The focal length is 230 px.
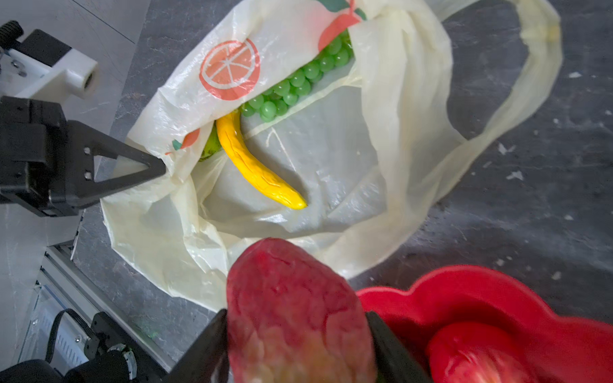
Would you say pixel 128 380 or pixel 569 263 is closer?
pixel 569 263

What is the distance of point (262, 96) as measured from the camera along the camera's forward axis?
26.0 cm

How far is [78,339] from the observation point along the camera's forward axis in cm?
38.1

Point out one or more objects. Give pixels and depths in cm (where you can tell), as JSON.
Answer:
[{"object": "yellow banana", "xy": [255, 163], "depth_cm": 26.8}, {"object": "red fake fruit", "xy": [293, 296], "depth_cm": 7.7}, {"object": "partly hidden green fruit", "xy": [210, 148]}]

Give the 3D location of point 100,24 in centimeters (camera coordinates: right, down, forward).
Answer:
(-40.2, -30.7, 42.9)

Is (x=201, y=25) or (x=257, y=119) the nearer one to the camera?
(x=257, y=119)

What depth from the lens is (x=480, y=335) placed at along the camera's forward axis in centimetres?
16.9

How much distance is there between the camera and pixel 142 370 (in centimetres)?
32.1

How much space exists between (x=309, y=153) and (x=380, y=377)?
22.3 cm

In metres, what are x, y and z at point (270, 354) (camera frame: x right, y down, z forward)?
(-0.011, 0.046, 0.068)

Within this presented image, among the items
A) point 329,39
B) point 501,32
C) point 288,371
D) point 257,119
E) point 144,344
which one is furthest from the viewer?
point 144,344

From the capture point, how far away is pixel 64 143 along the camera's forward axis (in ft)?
0.59

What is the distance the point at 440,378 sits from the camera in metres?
0.16

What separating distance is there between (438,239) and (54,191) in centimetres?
33.1

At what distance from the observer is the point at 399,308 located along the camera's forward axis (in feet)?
0.66

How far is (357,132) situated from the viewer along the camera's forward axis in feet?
0.85

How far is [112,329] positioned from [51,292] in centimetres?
21.1

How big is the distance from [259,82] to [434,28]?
0.468 ft
